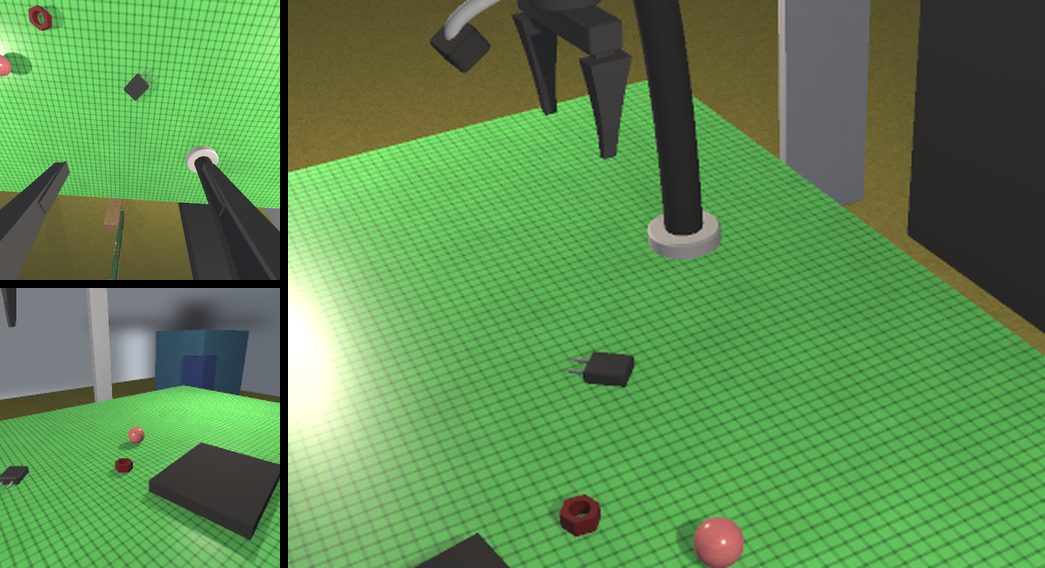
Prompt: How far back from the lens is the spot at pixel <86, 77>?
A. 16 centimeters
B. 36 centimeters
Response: B

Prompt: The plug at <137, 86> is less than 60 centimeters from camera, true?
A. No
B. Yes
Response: B

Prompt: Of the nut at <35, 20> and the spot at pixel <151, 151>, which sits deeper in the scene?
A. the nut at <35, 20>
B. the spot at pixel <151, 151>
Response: B

